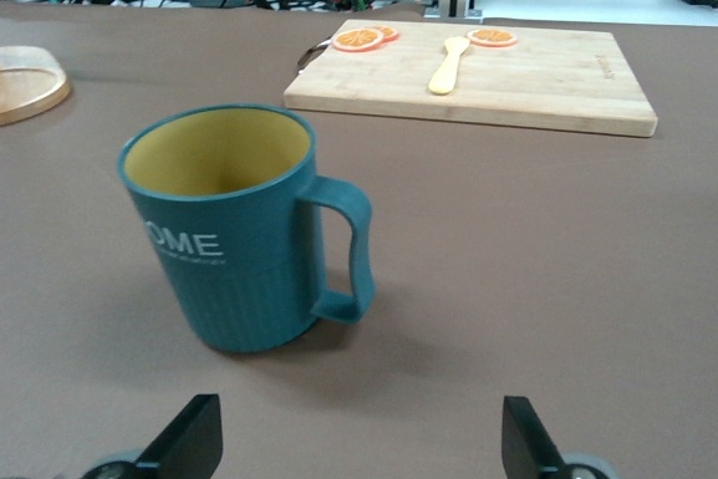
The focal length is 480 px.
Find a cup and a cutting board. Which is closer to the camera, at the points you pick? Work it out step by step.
Cup: at (223, 183), depth ≈ 25.8 cm
Cutting board: at (560, 80), depth ≈ 46.8 cm
Comparison: 25.8 < 46.8
Answer: cup
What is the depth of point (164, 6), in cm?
76.0
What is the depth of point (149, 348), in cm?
24.6
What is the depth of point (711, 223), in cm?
32.2
